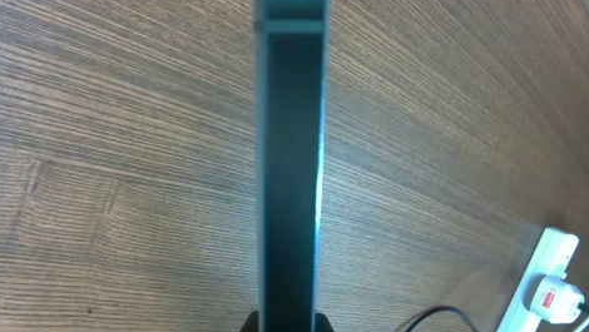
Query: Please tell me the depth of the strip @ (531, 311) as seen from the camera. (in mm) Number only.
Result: 480
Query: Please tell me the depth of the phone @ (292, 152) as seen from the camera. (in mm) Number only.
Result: 55
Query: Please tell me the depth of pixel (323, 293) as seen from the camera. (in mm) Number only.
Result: 317
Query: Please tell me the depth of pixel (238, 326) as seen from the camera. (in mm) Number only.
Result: 279
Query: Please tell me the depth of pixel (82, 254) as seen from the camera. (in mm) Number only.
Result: 212
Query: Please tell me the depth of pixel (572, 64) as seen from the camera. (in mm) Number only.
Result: 438
